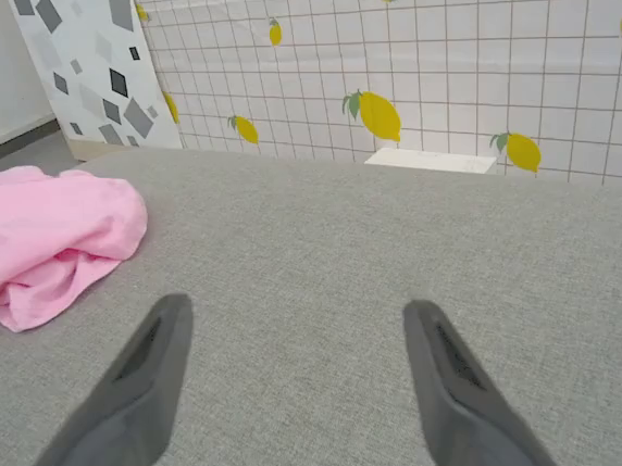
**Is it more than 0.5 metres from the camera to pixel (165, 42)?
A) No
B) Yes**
B

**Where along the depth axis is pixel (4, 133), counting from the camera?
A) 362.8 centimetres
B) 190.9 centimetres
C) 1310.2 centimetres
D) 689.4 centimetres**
B

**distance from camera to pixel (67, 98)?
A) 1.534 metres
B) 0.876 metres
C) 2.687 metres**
A

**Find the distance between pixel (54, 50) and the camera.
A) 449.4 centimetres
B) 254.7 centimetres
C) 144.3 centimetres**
C

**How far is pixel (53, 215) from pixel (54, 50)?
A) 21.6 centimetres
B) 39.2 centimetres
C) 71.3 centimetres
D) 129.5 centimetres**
D

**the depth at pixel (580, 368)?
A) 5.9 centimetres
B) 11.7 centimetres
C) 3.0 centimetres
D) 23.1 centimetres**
D

